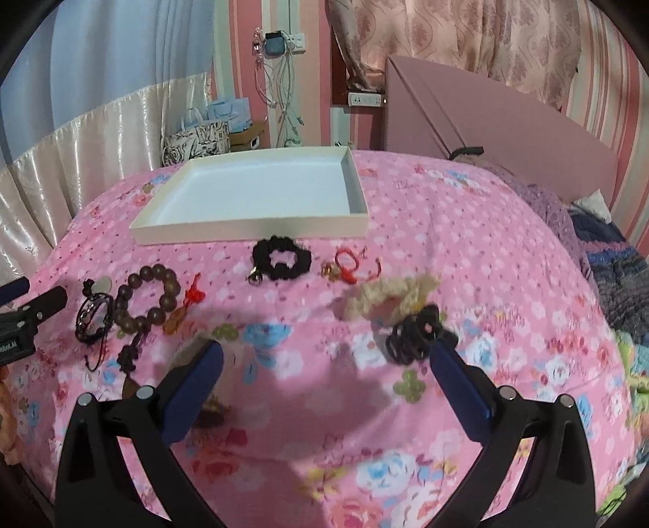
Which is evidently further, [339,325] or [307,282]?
[307,282]

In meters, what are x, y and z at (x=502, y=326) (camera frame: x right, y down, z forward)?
(0.179, 0.060, 0.199)

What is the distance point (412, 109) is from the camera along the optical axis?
2.753 ft

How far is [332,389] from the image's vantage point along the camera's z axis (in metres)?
0.171

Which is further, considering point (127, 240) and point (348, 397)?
point (127, 240)

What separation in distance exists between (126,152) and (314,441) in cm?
80.8

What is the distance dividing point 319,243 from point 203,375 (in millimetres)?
222

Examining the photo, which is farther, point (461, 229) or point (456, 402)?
point (461, 229)

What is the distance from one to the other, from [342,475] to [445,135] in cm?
116.7

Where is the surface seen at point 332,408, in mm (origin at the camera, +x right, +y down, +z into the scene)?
(5, 102, 159)

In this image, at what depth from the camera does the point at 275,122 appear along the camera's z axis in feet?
3.312

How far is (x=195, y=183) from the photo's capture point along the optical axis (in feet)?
1.367

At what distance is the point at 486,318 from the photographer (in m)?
0.207

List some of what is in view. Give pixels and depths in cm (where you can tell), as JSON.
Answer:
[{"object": "black scrunchie", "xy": [281, 258], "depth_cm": 27.4}, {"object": "brown wooden bead bracelet", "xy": [148, 300]}, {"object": "empty white tray", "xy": [252, 233], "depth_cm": 28.6}, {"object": "red cord charm", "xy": [350, 266]}, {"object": "black cord bracelet", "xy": [93, 314]}, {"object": "cream scrunchie", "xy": [389, 300]}]

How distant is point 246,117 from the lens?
3.101ft

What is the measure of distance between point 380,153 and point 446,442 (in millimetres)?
512

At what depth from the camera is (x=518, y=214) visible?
1.133 ft

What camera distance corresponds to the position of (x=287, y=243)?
0.277m
